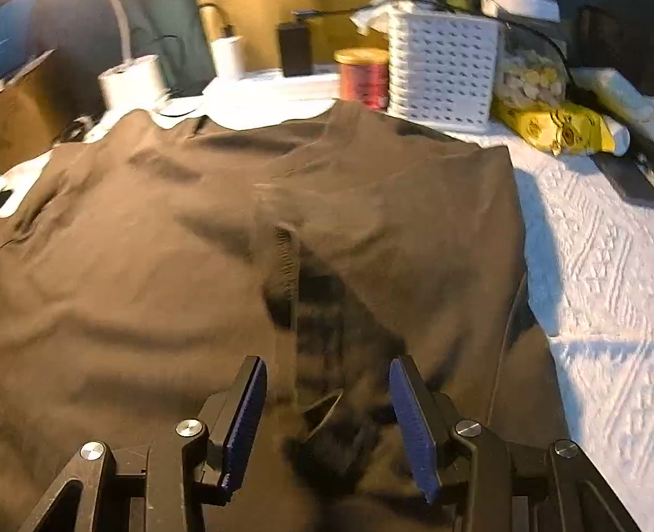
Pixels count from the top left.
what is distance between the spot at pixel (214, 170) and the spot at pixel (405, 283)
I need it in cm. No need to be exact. approximately 17 cm
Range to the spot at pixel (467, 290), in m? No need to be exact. approximately 0.15 m
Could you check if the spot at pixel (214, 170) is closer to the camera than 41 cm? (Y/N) Y
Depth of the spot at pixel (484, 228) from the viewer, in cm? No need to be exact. approximately 17 cm
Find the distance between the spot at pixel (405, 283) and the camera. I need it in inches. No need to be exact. approximately 6 in
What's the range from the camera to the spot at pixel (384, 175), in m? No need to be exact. approximately 0.23 m
